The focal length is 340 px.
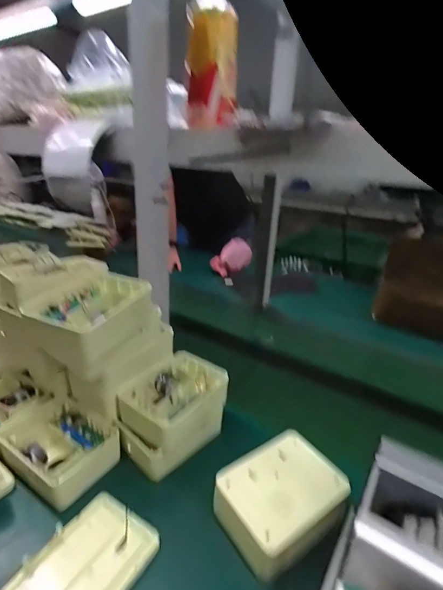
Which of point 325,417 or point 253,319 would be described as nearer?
point 325,417

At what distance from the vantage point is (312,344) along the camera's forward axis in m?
1.032

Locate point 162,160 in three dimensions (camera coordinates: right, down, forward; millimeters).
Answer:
(-95, -216, 540)

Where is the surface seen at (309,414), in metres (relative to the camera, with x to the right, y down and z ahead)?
(0.177, 0.240, 0.679)

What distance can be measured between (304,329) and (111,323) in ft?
2.440

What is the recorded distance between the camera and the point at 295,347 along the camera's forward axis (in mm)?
1036

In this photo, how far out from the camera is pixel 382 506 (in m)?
0.345

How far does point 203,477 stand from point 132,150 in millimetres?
502

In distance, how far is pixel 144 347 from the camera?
0.512 m

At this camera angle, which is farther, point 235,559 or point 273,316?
point 273,316

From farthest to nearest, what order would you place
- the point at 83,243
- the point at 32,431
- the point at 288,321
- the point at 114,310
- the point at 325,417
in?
the point at 83,243 > the point at 288,321 > the point at 325,417 > the point at 32,431 > the point at 114,310

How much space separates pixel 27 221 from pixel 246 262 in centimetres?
126.7

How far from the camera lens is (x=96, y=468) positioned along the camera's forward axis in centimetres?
45.1

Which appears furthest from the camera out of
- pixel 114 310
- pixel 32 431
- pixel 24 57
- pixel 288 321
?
pixel 288 321

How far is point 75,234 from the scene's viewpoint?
130.3 centimetres

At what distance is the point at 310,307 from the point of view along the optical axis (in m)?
1.056

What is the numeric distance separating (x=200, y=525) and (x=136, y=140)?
0.560 m

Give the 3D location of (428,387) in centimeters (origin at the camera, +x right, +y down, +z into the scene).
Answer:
(41.6, 18.6, 68.0)

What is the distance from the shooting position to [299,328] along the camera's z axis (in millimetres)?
1041

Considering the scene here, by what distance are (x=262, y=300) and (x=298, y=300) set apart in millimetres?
149

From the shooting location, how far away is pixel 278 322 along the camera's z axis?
1025mm

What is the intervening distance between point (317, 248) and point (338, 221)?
0.153 meters
